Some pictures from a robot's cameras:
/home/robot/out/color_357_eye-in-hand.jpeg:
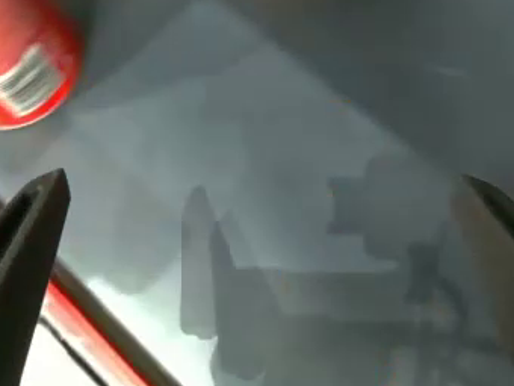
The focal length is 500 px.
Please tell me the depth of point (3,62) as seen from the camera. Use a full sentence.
The picture puts point (3,62) at a depth of 18.7 centimeters.
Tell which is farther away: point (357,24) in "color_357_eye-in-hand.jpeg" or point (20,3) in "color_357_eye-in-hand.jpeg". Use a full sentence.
Between point (357,24) in "color_357_eye-in-hand.jpeg" and point (20,3) in "color_357_eye-in-hand.jpeg", the more distant from the lens is point (357,24) in "color_357_eye-in-hand.jpeg".
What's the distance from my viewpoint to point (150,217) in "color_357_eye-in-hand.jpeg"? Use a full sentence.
The estimated depth of point (150,217) in "color_357_eye-in-hand.jpeg" from the camera is 22.5 centimeters.
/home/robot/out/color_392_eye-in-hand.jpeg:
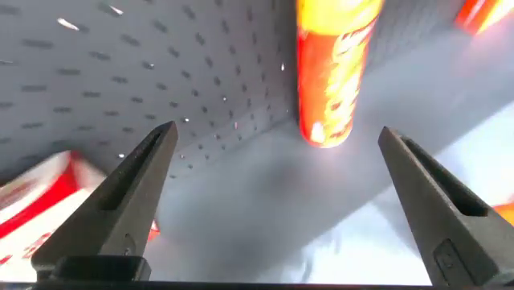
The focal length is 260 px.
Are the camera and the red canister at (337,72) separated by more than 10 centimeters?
Yes.
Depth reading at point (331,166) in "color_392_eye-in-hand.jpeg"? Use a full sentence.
In camera coordinates, point (331,166) in "color_392_eye-in-hand.jpeg" has a depth of 32.1 centimeters.
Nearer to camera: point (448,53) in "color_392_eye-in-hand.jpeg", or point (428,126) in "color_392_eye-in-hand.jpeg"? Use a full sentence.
Looking at point (448,53) in "color_392_eye-in-hand.jpeg" and point (428,126) in "color_392_eye-in-hand.jpeg", the camera sits closer to point (428,126) in "color_392_eye-in-hand.jpeg".
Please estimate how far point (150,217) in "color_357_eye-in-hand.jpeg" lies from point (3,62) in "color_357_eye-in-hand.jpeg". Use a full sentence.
The direct distance between point (150,217) in "color_357_eye-in-hand.jpeg" and point (3,62) in "color_357_eye-in-hand.jpeg" works out to 8.8 centimeters.
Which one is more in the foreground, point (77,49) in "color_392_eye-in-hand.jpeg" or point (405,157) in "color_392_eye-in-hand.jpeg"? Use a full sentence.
Looking at point (77,49) in "color_392_eye-in-hand.jpeg" and point (405,157) in "color_392_eye-in-hand.jpeg", the camera sits closer to point (405,157) in "color_392_eye-in-hand.jpeg".
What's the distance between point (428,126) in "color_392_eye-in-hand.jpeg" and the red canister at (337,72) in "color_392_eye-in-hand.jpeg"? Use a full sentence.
The Euclidean distance from point (428,126) in "color_392_eye-in-hand.jpeg" to the red canister at (337,72) in "color_392_eye-in-hand.jpeg" measures 19.6 centimeters.
